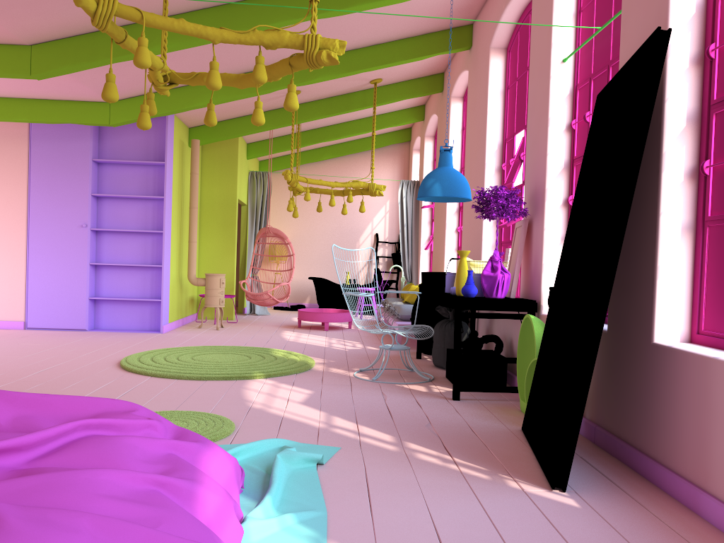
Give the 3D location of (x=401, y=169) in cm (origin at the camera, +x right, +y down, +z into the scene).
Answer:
(90, -247, 1416)

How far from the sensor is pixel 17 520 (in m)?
1.54

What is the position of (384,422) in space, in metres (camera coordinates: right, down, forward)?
(0.15, 0.96, 4.21)

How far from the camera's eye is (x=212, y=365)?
5.91 metres

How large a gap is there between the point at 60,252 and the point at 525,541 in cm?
780

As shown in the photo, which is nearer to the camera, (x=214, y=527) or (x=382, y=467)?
(x=214, y=527)

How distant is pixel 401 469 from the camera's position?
326 cm

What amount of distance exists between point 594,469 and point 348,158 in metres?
11.5

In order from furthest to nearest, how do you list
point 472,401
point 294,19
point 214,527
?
point 294,19
point 472,401
point 214,527

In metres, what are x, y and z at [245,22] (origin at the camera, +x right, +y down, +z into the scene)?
(-1.07, -2.36, 5.77)

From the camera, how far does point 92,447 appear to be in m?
2.17

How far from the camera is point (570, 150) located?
16.4 feet

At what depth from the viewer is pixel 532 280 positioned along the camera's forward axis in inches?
206

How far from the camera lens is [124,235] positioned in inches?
346

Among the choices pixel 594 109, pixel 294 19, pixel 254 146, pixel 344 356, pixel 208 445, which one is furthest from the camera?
pixel 254 146

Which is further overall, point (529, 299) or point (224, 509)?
point (529, 299)

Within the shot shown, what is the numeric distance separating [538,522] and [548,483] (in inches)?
19.6

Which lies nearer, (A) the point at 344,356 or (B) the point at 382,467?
(B) the point at 382,467

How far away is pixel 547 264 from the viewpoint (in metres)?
5.02

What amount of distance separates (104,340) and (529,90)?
569 cm

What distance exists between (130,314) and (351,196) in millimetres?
3618

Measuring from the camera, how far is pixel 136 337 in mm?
8093

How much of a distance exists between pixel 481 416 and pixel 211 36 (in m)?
3.09
